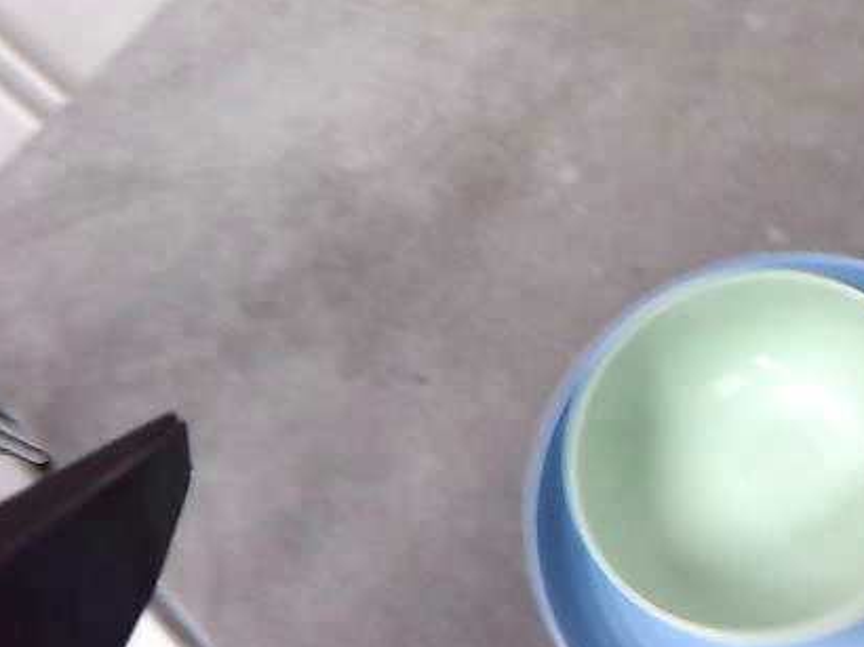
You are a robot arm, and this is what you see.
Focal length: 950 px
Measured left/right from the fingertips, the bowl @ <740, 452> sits 0.083 m to the right.
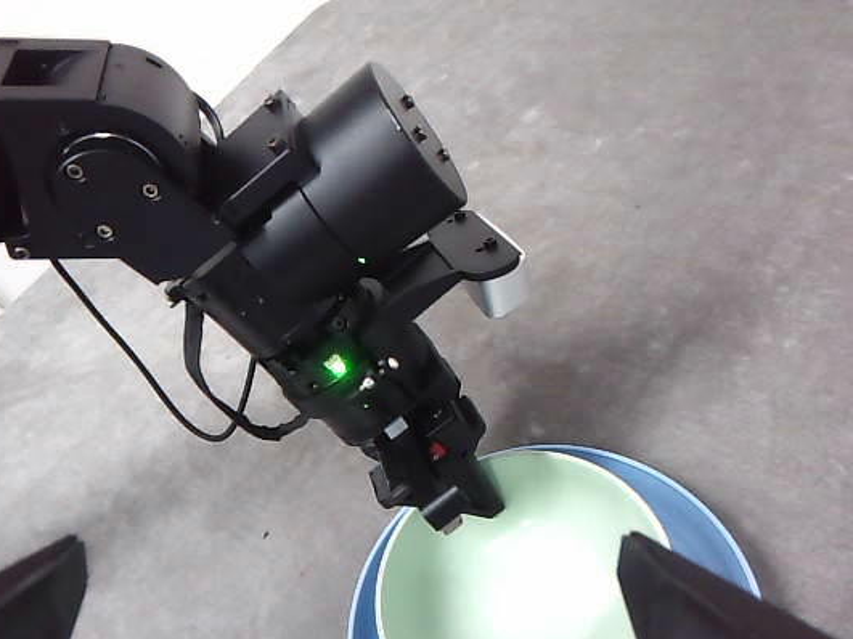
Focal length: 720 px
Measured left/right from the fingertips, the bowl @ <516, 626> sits 0.084 m to the right.
